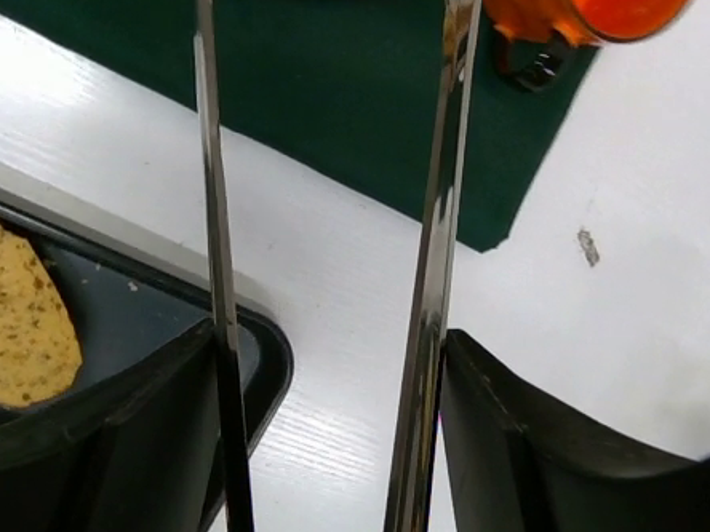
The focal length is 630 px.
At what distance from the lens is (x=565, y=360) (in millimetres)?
466

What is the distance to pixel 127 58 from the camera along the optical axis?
0.304 m

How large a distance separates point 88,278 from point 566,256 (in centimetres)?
30.8

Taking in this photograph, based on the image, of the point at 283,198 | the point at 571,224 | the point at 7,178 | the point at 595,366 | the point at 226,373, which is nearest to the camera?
the point at 226,373

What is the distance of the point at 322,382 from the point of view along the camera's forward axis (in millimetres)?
403

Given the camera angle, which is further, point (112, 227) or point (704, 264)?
point (704, 264)

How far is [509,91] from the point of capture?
0.377 meters

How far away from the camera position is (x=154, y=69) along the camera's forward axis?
0.309 meters

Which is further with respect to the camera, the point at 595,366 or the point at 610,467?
the point at 595,366

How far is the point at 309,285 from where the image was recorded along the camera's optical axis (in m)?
0.380

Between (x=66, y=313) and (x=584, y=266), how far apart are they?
1.102ft

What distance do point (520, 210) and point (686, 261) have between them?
161mm

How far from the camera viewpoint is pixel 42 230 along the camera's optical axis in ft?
0.991

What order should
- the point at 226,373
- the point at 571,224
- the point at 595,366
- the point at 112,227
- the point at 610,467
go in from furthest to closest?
1. the point at 595,366
2. the point at 571,224
3. the point at 112,227
4. the point at 226,373
5. the point at 610,467

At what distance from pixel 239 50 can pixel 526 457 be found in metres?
0.291

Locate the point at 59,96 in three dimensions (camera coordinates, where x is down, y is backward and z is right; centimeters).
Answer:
(-8.3, -30.7, -14.5)

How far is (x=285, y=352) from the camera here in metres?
0.367

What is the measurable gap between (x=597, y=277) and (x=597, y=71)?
14.4 centimetres

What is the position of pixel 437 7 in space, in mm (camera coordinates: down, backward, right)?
(-145, -349, 46)

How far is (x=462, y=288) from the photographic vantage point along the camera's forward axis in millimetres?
417

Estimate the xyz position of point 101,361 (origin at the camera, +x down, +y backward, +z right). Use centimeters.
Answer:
(5.4, -35.1, -14.2)

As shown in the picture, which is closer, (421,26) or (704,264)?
(421,26)

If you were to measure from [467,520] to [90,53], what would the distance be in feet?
0.922
